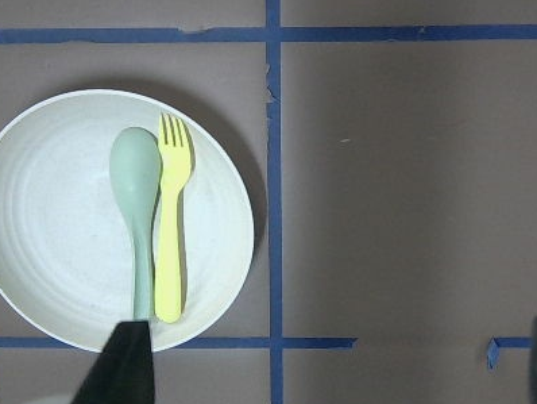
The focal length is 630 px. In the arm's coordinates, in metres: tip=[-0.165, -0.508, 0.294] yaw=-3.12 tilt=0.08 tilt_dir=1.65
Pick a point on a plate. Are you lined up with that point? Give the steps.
Plate: at (39, 238)
Going straight down, the gripper lands at: (318, 117)
Error right in the picture ~ -0.206 m
Error up in the picture ~ -0.088 m
Picture right, in the arm's axes = (cos(yaw), sin(yaw)) = (cos(-3.12), sin(-3.12)) = (-1.000, -0.022)
Picture up, in the arm's axes = (-sin(yaw), cos(yaw)) = (0.022, -1.000)
Move = error right * picture right + error up * picture up = -0.206 * (-1.000, -0.022) + (-0.088) * (0.022, -1.000) = (0.204, 0.093) m
Target = tip + move = (-0.165, -0.508) + (0.204, 0.093) = (0.039, -0.415) m
Length of the move = sqrt(0.204**2 + 0.093**2) = 0.224 m
Lined up (within 0.02 m)? 0.224 >= 0.02, so no
